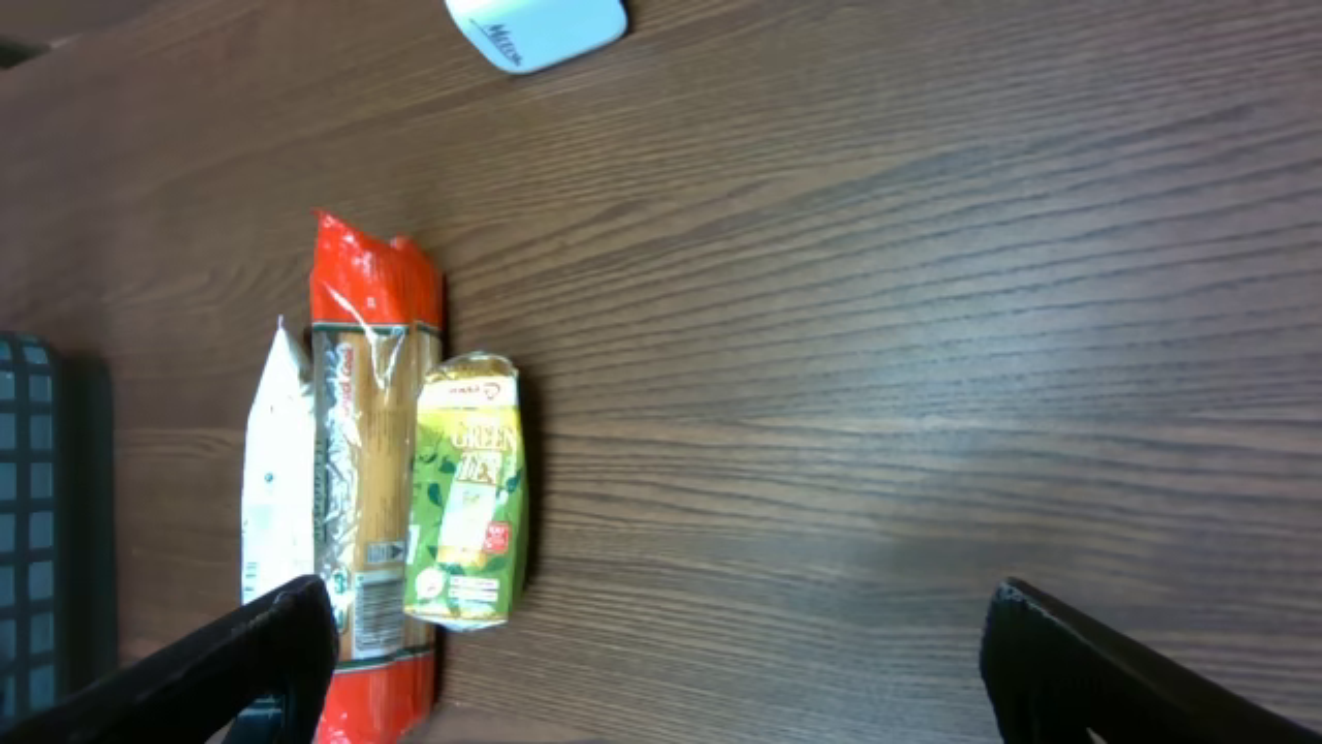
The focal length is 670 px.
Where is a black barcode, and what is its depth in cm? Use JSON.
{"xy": [379, 602], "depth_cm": 35.4}
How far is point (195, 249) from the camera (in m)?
0.530
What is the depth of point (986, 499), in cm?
28.1
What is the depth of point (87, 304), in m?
0.589
